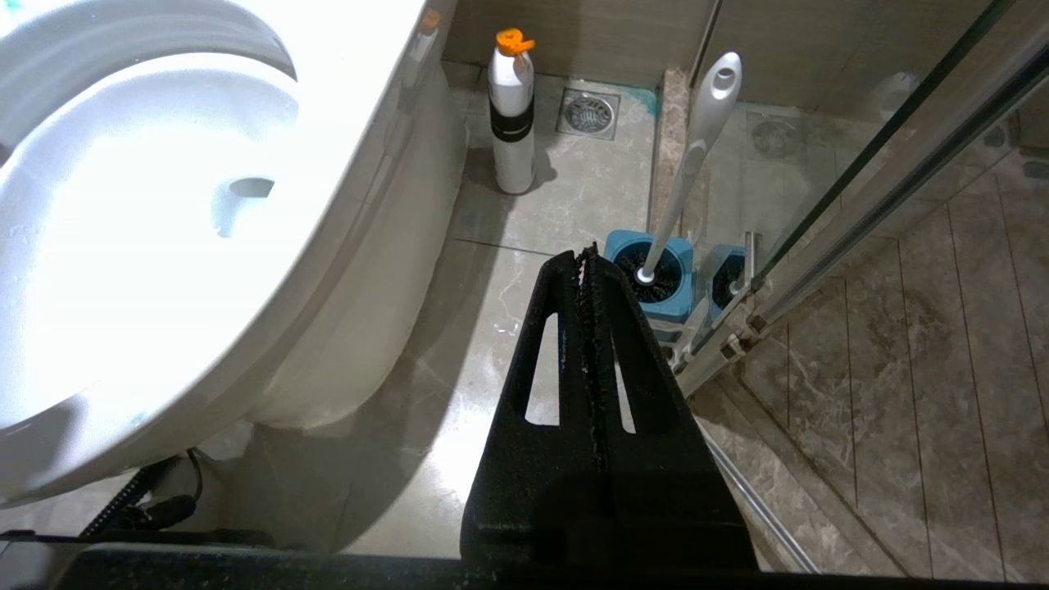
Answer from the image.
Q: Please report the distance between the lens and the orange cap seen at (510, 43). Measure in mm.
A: Roughly 586 millimetres from the viewpoint.
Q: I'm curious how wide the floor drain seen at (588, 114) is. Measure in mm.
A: Around 98 millimetres across.
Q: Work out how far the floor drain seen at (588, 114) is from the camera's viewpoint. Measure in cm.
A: That's 89.2 centimetres.
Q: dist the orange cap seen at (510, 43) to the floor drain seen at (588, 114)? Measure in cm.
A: approx 33.1 centimetres
